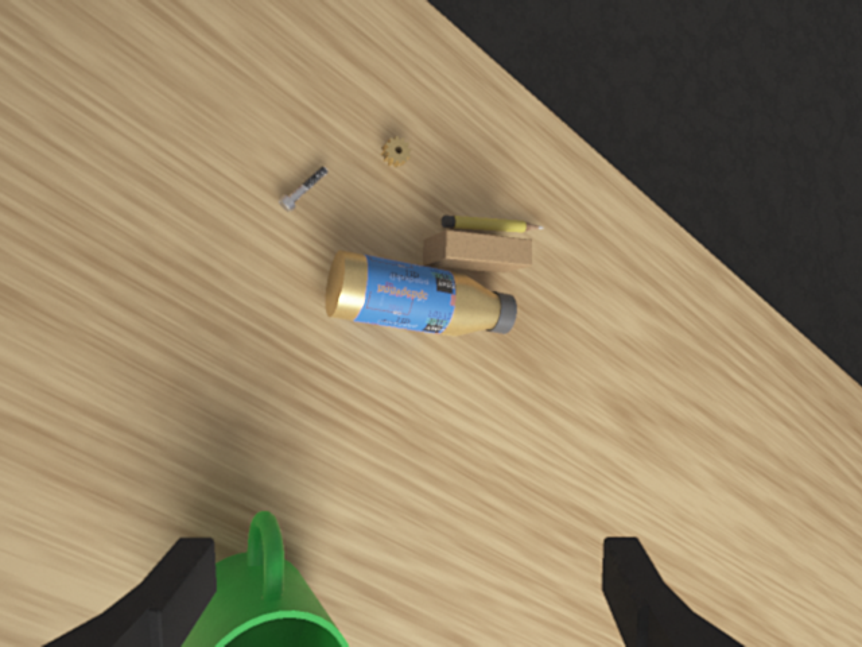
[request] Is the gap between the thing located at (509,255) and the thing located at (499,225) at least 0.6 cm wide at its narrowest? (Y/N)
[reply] Y
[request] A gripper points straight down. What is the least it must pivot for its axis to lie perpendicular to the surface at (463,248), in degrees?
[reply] 0°
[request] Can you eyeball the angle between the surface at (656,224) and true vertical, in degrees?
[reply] 90°
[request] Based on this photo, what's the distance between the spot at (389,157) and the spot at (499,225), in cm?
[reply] 9.7 cm
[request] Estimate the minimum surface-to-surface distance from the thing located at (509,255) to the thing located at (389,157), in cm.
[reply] 5.5 cm
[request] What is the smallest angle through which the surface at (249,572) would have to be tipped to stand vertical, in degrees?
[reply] 1°
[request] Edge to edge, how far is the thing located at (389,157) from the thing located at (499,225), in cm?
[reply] 4.6 cm
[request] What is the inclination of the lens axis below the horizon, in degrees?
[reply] 67°
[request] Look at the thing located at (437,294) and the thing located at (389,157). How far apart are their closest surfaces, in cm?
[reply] 7.3 cm
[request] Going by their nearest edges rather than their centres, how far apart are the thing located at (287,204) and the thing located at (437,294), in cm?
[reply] 4.0 cm
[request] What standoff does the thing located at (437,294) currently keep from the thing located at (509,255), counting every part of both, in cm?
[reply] 0.5 cm
